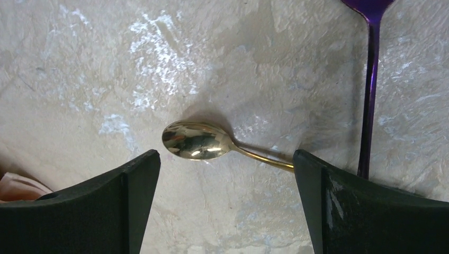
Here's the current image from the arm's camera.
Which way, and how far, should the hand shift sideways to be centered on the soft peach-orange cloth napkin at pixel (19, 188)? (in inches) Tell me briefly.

About 9.0 inches to the left, I think.

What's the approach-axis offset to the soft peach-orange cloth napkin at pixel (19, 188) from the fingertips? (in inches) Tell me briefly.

1.0 inches.

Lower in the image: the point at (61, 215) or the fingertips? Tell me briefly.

In the image, the point at (61, 215) appears lower than the fingertips.

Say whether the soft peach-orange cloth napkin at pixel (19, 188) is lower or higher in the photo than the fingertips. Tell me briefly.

In the photo, the soft peach-orange cloth napkin at pixel (19, 188) appears lower than the fingertips.

